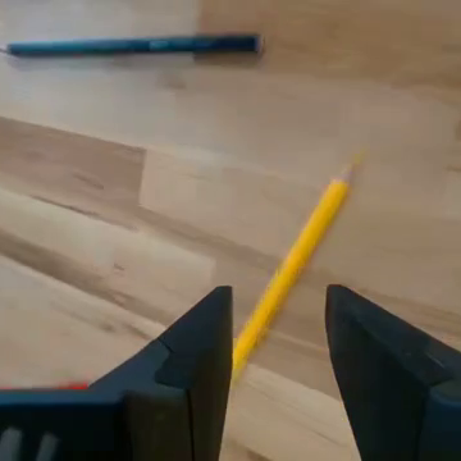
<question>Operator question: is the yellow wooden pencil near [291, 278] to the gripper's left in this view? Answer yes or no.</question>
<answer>No.</answer>
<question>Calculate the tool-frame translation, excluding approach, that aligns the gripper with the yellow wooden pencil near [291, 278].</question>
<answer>Aligning the claw with the yellow wooden pencil near [291, 278] in the gripper frame takes 1.0 centimetres right and 3.0 centimetres down.</answer>
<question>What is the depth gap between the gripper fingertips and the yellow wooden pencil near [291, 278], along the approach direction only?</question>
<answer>Along where the gripper points, the separation between its tips and the yellow wooden pencil near [291, 278] is 7.2 centimetres.</answer>
